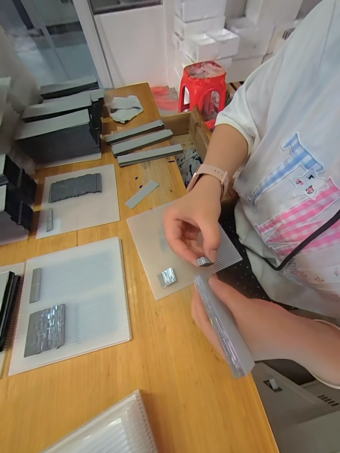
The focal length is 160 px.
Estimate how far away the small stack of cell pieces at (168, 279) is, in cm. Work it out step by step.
Edges: (158, 280), (175, 274)
True size ≈ 2.8 cm
Size in pixels = sqrt((175 - 158)^2 + (280 - 274)^2) = 18 px
Depth = focal length * true size / size in pixels = 160 * 2.8 / 18 = 24.9 cm
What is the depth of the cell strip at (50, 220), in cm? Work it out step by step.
Edges: (51, 208), (49, 231)
True size ≈ 4.7 cm
Size in pixels = sqrt((51 - 49)^2 + (231 - 208)^2) = 23 px
Depth = focal length * true size / size in pixels = 160 * 4.7 / 23 = 32.7 cm
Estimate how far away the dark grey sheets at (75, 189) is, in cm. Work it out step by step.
Edges: (49, 193), (102, 182)
True size ≈ 11.9 cm
Size in pixels = sqrt((102 - 49)^2 + (193 - 182)^2) = 54 px
Depth = focal length * true size / size in pixels = 160 * 11.9 / 54 = 35.3 cm
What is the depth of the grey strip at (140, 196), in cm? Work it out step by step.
Edges: (127, 206), (155, 181)
True size ≈ 7.9 cm
Size in pixels = sqrt((155 - 127)^2 + (206 - 181)^2) = 38 px
Depth = focal length * true size / size in pixels = 160 * 7.9 / 38 = 33.3 cm
